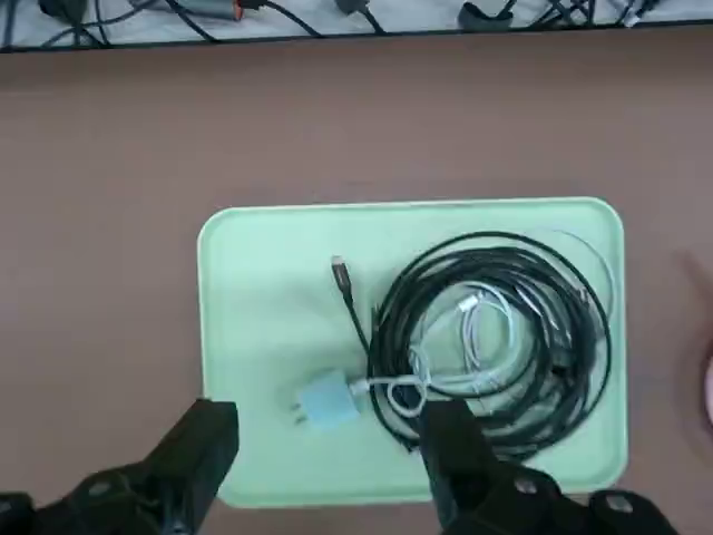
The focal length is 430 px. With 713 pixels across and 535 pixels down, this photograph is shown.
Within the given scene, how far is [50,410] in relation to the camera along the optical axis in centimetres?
38.1

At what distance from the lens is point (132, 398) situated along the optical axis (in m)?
0.38

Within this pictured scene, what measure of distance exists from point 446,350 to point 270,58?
305 mm

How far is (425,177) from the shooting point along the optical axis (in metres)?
0.39

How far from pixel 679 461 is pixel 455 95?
1.309 feet

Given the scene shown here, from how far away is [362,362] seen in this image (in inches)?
15.30

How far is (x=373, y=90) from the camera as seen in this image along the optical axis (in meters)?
0.39

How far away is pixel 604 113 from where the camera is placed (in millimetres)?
391

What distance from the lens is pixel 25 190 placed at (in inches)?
14.82

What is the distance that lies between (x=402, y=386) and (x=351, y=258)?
0.12 metres

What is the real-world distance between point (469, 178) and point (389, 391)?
20.4 centimetres

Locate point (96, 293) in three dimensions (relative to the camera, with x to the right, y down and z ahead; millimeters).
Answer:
(-234, 19, 380)

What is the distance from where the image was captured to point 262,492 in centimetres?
38.7

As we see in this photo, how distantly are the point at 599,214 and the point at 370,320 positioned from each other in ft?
0.76

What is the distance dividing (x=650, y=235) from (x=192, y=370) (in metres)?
0.44

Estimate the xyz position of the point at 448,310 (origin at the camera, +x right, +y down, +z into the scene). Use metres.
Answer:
(0.080, 0.035, 0.390)

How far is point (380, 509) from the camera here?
0.39 meters

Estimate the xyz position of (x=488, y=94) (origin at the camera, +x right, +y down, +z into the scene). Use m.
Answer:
(0.116, -0.161, 0.388)
